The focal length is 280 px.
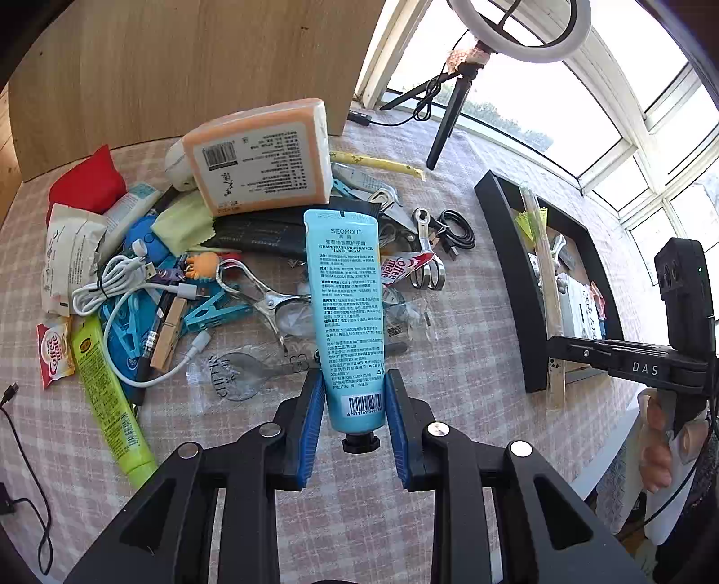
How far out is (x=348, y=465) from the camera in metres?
0.191

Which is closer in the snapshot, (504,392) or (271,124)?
(271,124)

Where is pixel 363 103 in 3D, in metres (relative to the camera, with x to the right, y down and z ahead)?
(0.015, -0.352, 0.390)

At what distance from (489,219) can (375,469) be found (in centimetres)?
35.6

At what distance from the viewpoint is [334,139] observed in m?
0.330

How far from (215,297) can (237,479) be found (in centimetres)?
16.9

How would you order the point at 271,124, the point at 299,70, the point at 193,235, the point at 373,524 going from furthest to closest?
the point at 299,70 > the point at 193,235 > the point at 373,524 > the point at 271,124

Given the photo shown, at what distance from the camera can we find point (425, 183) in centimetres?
34.9

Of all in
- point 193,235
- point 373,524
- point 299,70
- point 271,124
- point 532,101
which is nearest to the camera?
point 271,124

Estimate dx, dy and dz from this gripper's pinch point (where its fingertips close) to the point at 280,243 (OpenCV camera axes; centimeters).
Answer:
(-5.6, -8.1, 6.9)

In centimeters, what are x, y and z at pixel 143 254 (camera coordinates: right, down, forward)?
(-17.1, -4.1, 17.2)

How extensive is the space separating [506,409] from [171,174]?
414 millimetres

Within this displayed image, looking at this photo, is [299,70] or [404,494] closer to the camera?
[404,494]

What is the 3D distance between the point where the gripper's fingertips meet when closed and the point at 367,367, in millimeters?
21

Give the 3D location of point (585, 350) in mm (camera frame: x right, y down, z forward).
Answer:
(178, 35, 156)

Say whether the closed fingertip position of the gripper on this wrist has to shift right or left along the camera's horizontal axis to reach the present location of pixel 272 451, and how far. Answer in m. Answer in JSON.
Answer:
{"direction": "left", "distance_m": 0.024}

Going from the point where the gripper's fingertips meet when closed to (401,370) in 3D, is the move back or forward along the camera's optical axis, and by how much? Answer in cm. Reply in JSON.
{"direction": "forward", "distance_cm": 10.5}

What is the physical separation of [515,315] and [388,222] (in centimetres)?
20.5

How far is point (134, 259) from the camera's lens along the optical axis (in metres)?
0.164

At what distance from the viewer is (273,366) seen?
0.200 m

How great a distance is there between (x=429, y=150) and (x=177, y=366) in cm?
45.2

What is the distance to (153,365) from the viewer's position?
0.157m

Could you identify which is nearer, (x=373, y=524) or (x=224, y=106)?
(x=373, y=524)

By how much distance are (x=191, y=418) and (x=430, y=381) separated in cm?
20.5

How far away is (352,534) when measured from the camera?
0.167 metres

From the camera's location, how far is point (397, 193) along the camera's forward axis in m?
0.318

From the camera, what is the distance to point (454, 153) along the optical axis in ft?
1.382
